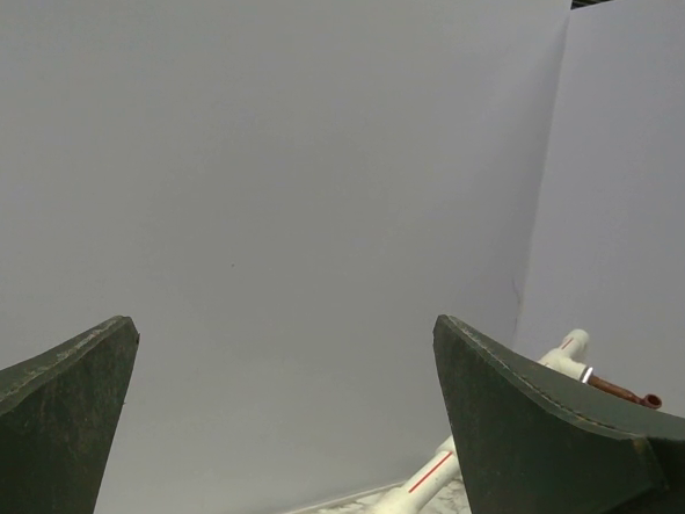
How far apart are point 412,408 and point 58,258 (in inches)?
27.59

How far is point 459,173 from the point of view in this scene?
89.6 cm

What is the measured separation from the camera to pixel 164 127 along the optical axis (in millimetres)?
643

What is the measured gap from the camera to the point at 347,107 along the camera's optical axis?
759 millimetres

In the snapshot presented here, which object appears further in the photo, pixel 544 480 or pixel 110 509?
pixel 110 509

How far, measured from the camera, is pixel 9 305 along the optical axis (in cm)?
61.4

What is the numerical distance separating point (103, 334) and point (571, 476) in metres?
0.104

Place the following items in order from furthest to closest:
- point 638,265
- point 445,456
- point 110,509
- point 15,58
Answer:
point 638,265
point 110,509
point 15,58
point 445,456

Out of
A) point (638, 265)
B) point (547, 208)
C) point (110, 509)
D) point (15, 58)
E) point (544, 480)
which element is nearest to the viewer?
point (544, 480)

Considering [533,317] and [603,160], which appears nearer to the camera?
[603,160]

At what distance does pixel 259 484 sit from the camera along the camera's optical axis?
0.881m

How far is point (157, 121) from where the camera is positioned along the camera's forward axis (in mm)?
637

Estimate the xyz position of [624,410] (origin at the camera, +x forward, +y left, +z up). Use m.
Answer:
(0.083, -0.045, -0.025)

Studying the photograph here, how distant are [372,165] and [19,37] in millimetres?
502

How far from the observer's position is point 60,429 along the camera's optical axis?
9.8 cm

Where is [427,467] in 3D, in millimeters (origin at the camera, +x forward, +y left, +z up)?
(489, -81, -204)

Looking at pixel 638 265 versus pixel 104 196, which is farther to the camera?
pixel 638 265

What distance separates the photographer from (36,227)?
60.4 centimetres

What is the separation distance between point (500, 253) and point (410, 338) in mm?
243

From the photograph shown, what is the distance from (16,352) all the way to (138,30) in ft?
1.458

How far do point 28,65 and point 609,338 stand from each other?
0.985 metres

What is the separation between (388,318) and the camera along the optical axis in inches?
35.90

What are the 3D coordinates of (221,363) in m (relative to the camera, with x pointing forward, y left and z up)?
(0.779, 0.191, -0.168)
